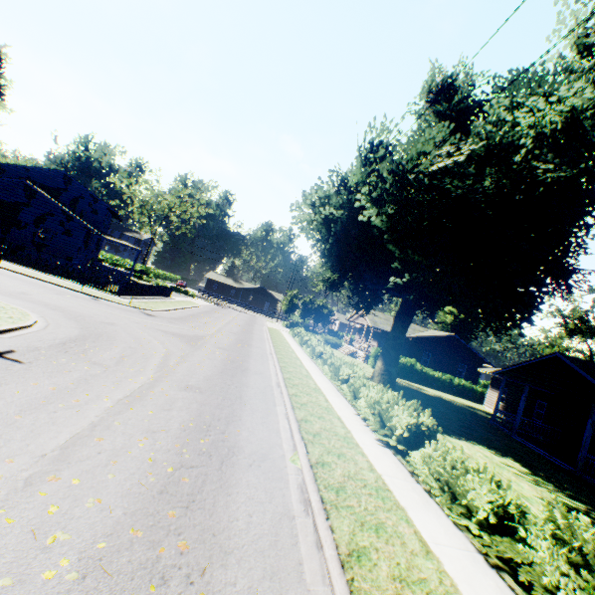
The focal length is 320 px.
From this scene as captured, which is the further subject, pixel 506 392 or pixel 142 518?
pixel 506 392

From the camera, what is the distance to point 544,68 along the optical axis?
15.0 metres

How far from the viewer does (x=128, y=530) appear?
4073mm

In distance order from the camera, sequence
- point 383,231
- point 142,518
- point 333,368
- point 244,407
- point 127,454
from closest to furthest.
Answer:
point 142,518, point 127,454, point 244,407, point 333,368, point 383,231

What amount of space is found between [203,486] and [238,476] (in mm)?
805

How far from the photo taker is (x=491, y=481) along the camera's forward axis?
732 cm

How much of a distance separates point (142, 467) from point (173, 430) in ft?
5.19

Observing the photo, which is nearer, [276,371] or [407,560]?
[407,560]

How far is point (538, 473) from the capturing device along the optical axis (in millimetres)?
13401

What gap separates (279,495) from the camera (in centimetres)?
587

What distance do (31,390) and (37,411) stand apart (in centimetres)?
97

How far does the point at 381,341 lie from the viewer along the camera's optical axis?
152 ft

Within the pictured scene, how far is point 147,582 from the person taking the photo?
350 cm

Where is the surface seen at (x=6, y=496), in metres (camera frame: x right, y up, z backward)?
(-3.55, -2.44, -4.01)

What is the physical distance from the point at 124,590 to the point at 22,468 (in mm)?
2462

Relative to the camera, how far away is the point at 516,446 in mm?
17703

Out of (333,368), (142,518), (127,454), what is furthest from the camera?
(333,368)

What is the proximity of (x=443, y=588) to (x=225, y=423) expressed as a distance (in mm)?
5445

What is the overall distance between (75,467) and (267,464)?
3.48m

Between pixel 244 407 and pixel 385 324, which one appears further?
pixel 385 324

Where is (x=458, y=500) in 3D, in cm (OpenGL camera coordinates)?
(366, -463, -717)

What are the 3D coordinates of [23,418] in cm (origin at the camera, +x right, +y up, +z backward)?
(-476, -211, -568)

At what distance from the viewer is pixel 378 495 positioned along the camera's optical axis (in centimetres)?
677
